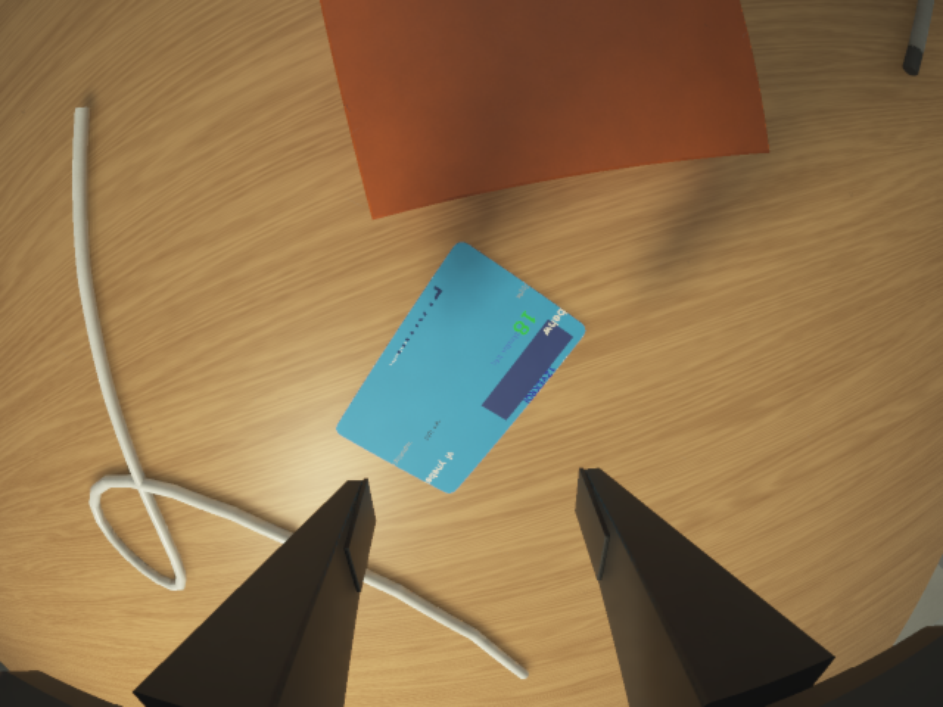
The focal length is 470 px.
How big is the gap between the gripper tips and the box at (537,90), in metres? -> around 0.11 metres
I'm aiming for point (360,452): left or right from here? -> left
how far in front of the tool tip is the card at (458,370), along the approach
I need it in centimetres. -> around 5 centimetres
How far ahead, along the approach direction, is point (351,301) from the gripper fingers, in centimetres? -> around 5 centimetres
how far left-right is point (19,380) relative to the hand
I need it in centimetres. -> left: 23 centimetres
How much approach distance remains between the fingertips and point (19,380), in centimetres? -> around 5 centimetres
